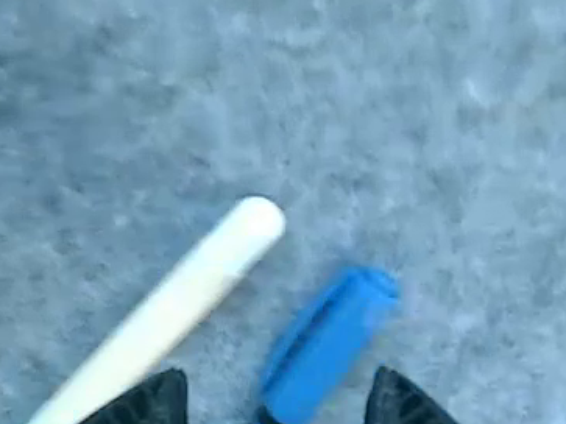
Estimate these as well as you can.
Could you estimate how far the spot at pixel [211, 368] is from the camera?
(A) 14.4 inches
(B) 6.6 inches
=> B
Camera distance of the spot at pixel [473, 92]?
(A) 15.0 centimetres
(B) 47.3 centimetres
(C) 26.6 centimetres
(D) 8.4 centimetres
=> A
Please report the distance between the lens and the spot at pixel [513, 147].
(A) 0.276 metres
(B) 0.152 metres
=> B
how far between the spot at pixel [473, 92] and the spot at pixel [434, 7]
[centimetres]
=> 1.9 centimetres
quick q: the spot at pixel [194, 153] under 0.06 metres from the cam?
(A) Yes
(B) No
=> B
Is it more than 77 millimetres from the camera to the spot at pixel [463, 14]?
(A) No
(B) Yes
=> B
